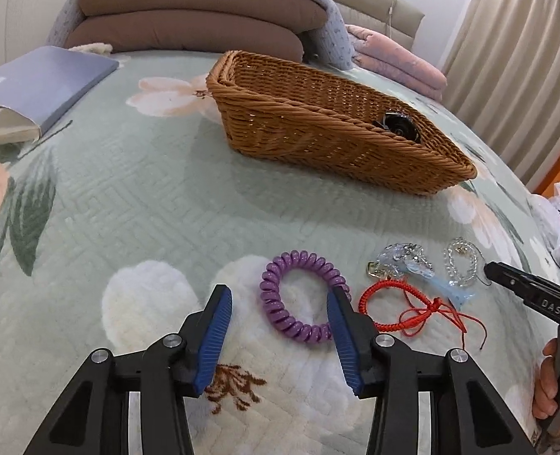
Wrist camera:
Input: The wicker basket at (328, 124) is less than 11 cm from camera, true? (Y/N)
Output: N
Input: Taking 30 cm as the threshold, is the blue crystal charm at (411, 265) beyond it from the camera? (Y/N)
Output: N
Input: If I'm looking through this camera, how far away is the point at (188, 292) in cm? A rough figure will do. Leave out the unit.
Output: 12
Input: Is the point at (163, 232) more in the foreground than the point at (148, 297)? (Y/N)
Output: N
Input: How much distance separates the camera from the point at (220, 418) in cm? A rough figure will do. Leave out the unit.
Output: 9
